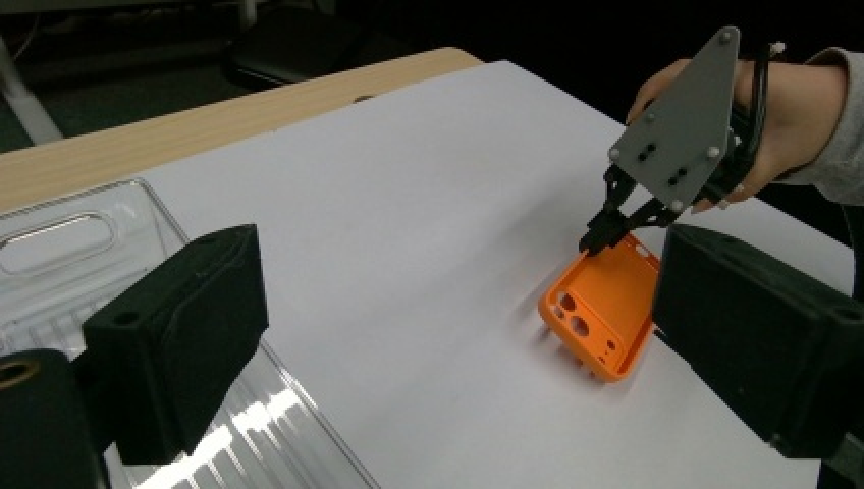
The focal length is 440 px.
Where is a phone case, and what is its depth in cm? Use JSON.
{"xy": [602, 316], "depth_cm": 34.0}
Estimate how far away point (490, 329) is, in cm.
31.7
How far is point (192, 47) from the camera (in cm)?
170.5
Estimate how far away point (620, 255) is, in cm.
39.2
